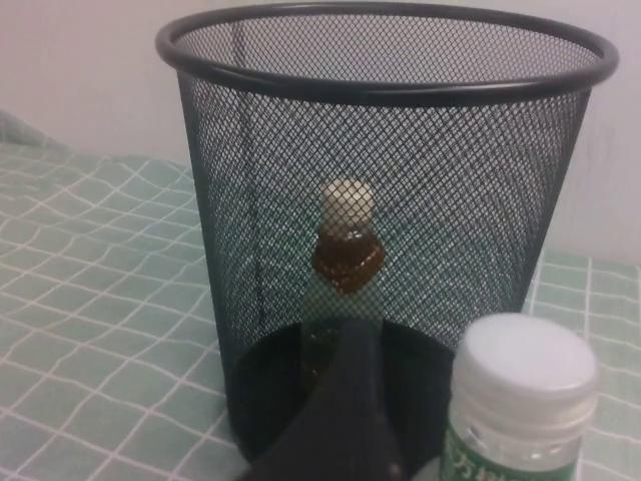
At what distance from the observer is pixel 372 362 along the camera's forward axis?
9.6 centimetres

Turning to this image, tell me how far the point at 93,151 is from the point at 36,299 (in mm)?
351

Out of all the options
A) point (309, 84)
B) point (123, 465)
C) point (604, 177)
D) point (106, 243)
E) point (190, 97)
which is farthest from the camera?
point (106, 243)

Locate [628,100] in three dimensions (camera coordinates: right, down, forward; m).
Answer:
(0.277, -0.137, 0.548)

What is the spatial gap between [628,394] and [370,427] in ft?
1.506

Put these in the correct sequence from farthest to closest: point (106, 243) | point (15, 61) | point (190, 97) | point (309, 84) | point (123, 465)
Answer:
1. point (15, 61)
2. point (106, 243)
3. point (123, 465)
4. point (190, 97)
5. point (309, 84)

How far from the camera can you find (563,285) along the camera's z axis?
0.613 metres

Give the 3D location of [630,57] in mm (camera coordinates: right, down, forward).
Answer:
(270, -170, 531)

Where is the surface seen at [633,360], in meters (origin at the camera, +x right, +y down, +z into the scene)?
(0.260, 0.088, 0.506)

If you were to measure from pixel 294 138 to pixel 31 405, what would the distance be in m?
0.329

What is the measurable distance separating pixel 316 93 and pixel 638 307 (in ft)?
1.482

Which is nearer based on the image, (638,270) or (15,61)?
(638,270)

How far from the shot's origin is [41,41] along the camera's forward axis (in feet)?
2.742

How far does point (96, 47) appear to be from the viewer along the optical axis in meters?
0.801

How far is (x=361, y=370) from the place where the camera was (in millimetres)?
95

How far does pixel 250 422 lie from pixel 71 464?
0.406 ft

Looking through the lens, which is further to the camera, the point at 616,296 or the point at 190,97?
the point at 616,296

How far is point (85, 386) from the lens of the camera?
492 mm

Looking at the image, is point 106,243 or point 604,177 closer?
point 604,177

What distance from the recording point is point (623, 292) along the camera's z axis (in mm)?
600

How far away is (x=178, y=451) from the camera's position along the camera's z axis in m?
0.429

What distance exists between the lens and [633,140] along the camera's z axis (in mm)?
561

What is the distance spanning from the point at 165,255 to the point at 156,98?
23.1 centimetres
